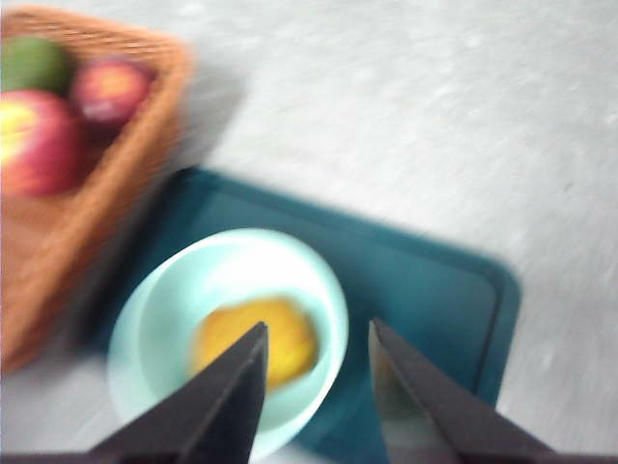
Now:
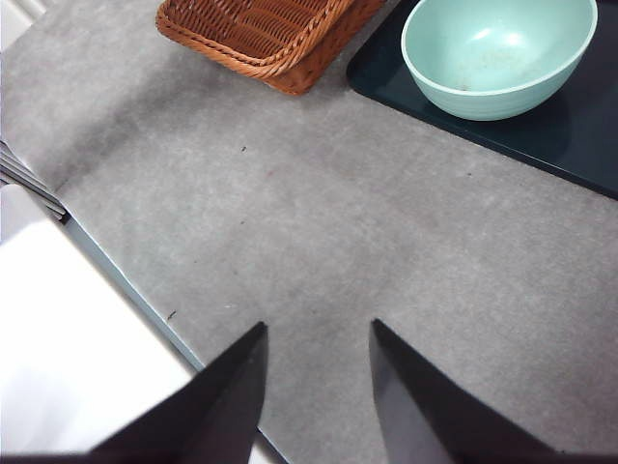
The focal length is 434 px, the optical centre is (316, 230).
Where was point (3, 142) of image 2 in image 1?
out of view
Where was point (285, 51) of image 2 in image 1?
out of view
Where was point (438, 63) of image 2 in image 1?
[187, 340]
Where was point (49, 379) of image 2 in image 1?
out of view
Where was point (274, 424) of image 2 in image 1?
out of view
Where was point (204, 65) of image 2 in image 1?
out of view
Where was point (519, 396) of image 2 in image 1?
out of view
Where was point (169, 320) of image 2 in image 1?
out of view
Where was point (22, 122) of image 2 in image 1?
out of view
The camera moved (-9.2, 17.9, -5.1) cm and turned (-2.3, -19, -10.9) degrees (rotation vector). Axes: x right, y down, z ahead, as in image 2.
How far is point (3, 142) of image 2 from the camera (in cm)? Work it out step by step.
In image 1: out of view, so can't triangulate
Estimated depth ≈ 54.1 cm
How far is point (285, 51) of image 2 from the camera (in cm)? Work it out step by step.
In image 1: out of view, so can't triangulate
Estimated depth ≈ 33.8 cm
